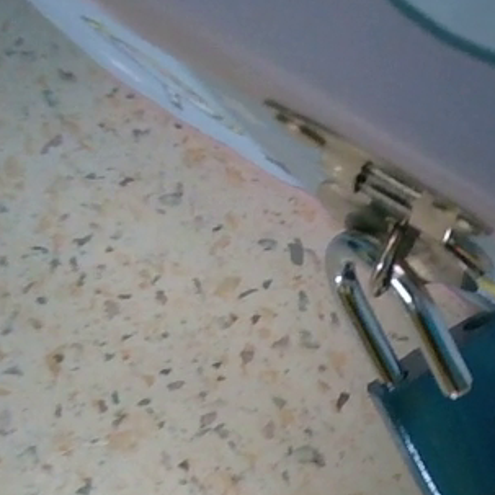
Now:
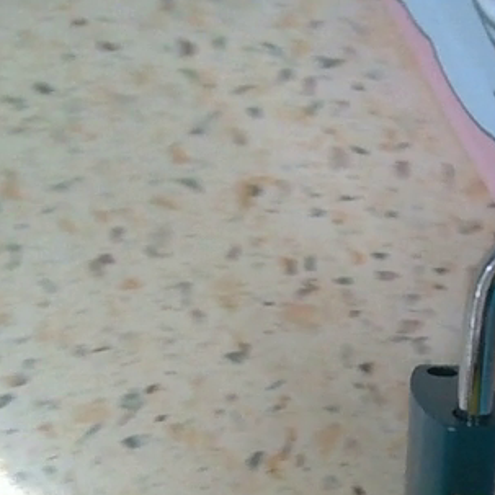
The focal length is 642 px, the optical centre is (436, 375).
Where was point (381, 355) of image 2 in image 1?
[192, 450]
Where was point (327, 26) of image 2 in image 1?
[72, 215]
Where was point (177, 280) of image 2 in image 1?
[25, 446]
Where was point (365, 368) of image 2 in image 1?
[183, 466]
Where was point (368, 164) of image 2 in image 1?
[134, 304]
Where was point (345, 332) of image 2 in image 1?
[158, 442]
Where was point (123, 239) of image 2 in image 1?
out of view
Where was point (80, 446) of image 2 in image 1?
out of view
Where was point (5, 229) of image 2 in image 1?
out of view
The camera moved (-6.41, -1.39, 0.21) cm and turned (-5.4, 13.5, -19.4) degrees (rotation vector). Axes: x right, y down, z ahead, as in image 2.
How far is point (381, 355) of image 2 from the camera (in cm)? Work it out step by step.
In image 1: (192, 450)
Lens distortion: small
Without the rotation = (192, 450) rotated by (5.4, -13.5, 19.4) degrees = (-2, 272)
Parallax in x = -2 - 381 = -383 px
Pixels from centre = -2 - 436 = -438 px
Depth = (focal length * move right - pixels from centre * move ahead) / parallax = (642 * (-6.41) - (-438) * 0.21) / (-383) = (-4115.22 - (-91.98)) / (-383) = -4023.24 / (-383) = 10.5 cm
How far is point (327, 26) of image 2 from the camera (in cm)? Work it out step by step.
In image 1: (72, 215)
Lens distortion: small
Without the rotation = (72, 215) rotated by (5.4, -13.5, 19.4) degrees = (-73, -53)
Parallax in x = -73 - 327 = -400 px
Pixels from centre = -73 - 436 = -509 px
Depth = (focal length * move right - pixels from centre * move ahead) / parallax = (642 * (-6.41) - (-509) * 0.21) / (-400) = (-4115.22 - (-106.89)) / (-400) = -4008.33 / (-400) = 10.0 cm
